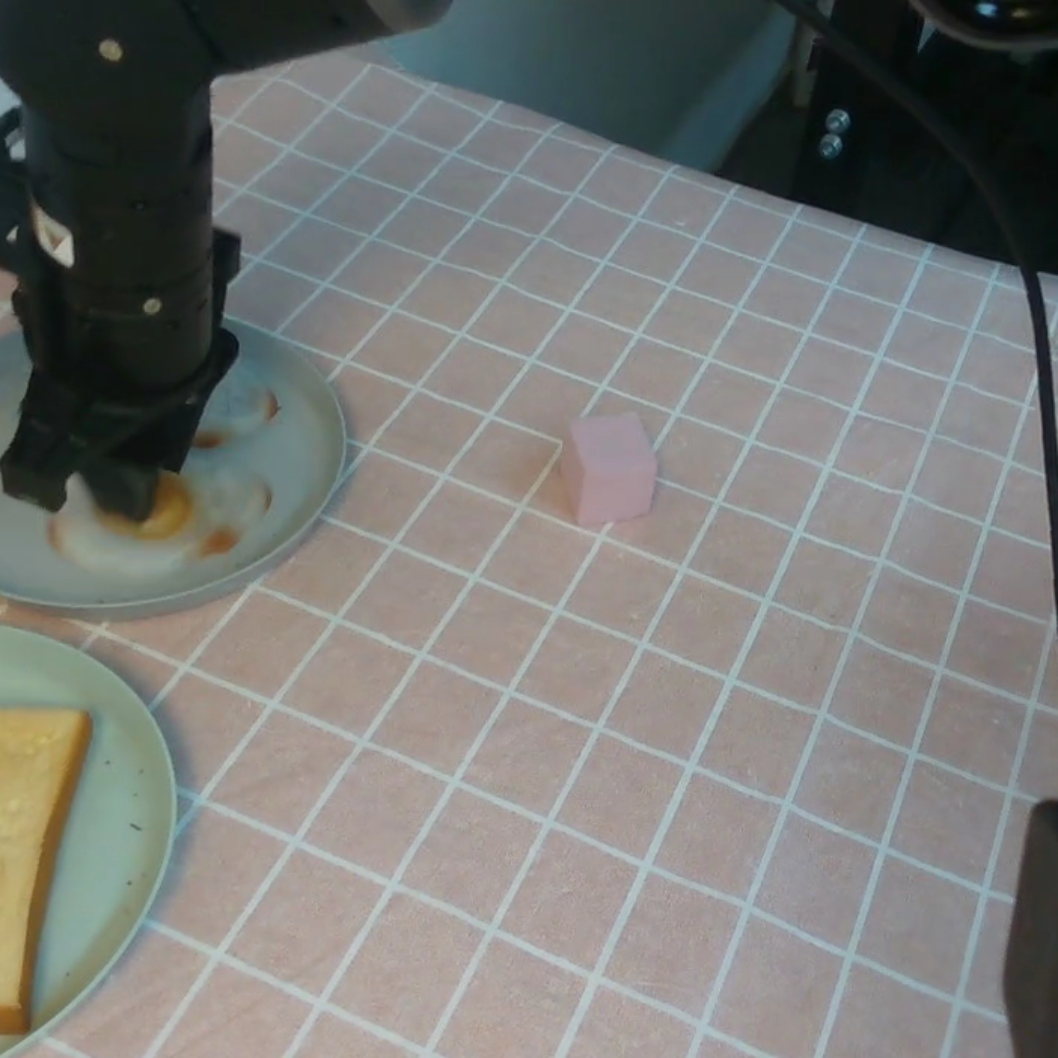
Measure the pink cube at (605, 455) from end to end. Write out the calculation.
Actual size: about 5.1 cm
Endpoints: (597, 416), (620, 519)
Size in the image = sqrt((620 - 597)^2 + (519 - 416)^2) = 106 px
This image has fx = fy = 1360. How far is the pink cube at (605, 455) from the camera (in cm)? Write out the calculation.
Depth = focal length * actual size / size in the image = 1360 * 5.1 / 106 = 65.4 cm
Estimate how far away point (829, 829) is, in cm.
54.7
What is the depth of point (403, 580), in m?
0.61
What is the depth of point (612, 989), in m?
0.49
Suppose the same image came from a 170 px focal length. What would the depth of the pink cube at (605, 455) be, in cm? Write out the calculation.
Depth = focal length * actual size / size in the image = 170 * 5.1 / 106 = 8.2 cm
